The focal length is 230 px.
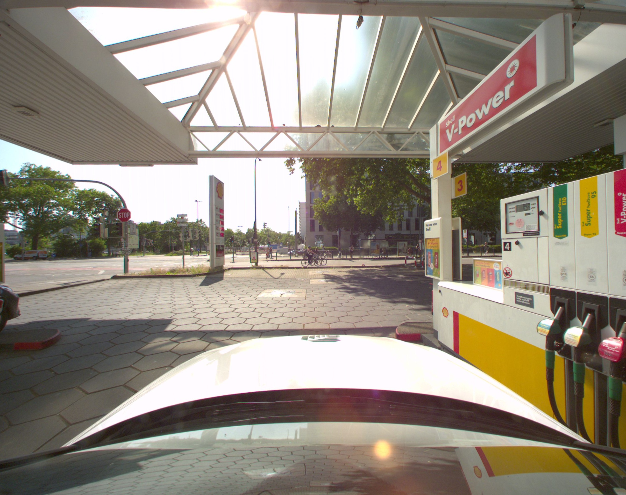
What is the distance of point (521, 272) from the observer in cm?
191

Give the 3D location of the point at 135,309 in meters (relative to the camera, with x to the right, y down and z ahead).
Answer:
(-4.51, 1.54, 5.81)

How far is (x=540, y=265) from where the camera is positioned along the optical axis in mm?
1755

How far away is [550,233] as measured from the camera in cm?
169

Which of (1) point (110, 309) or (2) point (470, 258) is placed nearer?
(2) point (470, 258)

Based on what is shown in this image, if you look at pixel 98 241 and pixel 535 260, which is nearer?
pixel 535 260

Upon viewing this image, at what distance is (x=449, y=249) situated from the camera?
3.54 m

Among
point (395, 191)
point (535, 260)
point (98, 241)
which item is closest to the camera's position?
point (535, 260)

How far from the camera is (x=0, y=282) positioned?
340 centimetres

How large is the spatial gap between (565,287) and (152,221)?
317 ft

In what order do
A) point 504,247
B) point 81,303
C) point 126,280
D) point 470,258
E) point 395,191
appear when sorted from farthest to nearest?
point 395,191 > point 126,280 > point 81,303 > point 470,258 > point 504,247

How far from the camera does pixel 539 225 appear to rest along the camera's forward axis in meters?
1.76

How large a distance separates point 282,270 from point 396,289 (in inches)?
323

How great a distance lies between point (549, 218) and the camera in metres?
1.70

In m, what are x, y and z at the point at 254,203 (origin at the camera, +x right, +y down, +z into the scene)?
(-5.31, -3.57, 19.79)

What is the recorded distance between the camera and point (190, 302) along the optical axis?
6.60 m

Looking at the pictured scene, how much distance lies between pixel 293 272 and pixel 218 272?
4371 millimetres

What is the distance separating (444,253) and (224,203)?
51.7ft

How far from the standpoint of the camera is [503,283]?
2099 mm

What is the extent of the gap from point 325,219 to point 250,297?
45979 millimetres

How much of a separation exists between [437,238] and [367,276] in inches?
355

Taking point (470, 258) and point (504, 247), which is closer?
point (504, 247)

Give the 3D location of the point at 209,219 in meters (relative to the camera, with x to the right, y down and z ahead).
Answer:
(-6.86, -1.69, 14.92)
